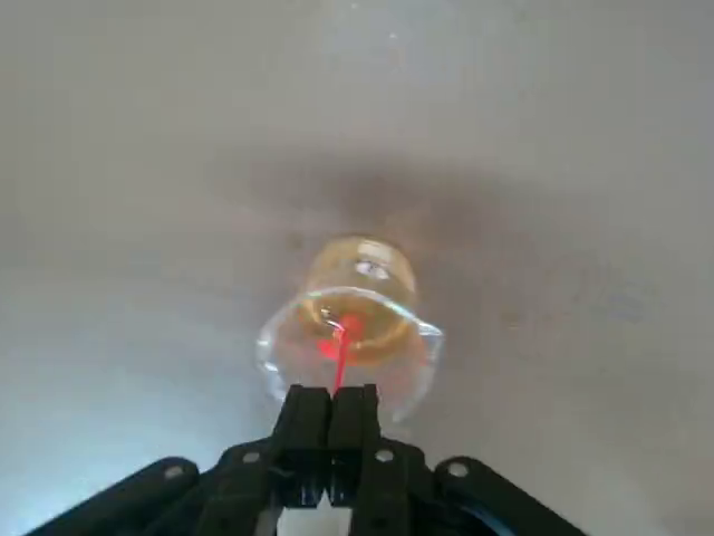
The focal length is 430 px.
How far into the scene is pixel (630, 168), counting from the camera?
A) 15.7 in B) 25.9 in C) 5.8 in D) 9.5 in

D) 9.5 in

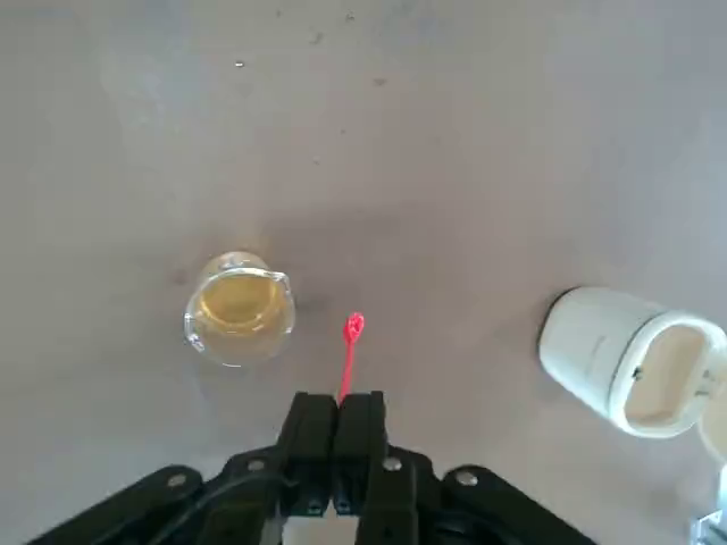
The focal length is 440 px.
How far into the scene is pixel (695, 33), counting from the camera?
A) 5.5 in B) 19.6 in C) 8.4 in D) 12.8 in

B) 19.6 in

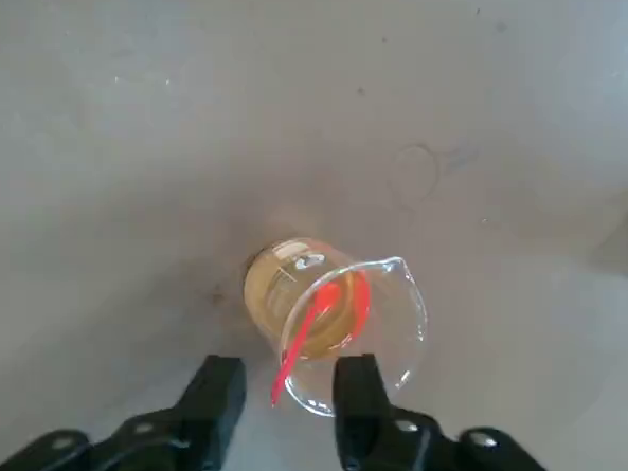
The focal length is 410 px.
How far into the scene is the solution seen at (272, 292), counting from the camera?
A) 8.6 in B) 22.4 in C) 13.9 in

A) 8.6 in

